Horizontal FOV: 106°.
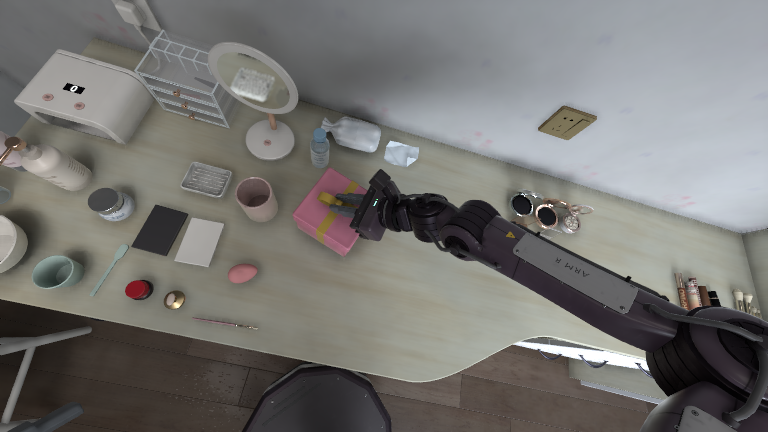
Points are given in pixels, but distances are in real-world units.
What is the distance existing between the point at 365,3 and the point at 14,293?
85.0 cm

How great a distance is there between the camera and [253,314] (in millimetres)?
619

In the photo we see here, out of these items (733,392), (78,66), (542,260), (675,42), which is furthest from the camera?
(78,66)

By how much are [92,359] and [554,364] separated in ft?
6.682

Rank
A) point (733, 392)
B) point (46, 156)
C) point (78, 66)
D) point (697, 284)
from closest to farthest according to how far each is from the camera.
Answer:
point (733, 392) < point (46, 156) < point (78, 66) < point (697, 284)

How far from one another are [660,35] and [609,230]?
563mm

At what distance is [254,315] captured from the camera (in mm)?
619

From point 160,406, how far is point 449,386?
1.189m

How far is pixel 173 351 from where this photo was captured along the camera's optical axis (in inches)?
47.13

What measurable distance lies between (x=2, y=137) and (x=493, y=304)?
107.6 centimetres

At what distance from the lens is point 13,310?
113.9 cm

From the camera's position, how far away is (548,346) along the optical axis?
104.7 cm

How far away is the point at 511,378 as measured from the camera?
1427 millimetres

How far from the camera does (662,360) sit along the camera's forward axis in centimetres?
30.6

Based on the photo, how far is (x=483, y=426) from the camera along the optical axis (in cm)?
133.4

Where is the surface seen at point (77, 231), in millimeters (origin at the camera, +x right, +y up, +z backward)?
(-632, -32, -605)

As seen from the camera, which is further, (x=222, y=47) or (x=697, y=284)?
(x=697, y=284)

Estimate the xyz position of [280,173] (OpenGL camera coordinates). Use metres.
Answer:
(-0.258, 0.106, -0.732)

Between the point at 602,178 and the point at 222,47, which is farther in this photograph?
the point at 602,178

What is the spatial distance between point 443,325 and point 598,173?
62.9 cm

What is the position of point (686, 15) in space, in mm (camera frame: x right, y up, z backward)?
(467, 309, -453)

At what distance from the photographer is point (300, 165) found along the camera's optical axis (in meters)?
0.750

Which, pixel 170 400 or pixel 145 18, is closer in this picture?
pixel 145 18
